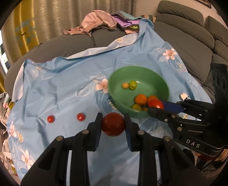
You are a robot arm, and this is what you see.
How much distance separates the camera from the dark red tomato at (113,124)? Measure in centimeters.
Depth: 9.7 cm.

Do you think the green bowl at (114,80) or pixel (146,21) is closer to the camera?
Looks like the green bowl at (114,80).

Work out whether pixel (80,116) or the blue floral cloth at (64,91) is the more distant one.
The blue floral cloth at (64,91) is farther.

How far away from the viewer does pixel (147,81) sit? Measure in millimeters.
Pixel (147,81) sits about 345 mm away.

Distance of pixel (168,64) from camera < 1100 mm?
Yes.

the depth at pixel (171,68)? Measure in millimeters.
About 477 mm.

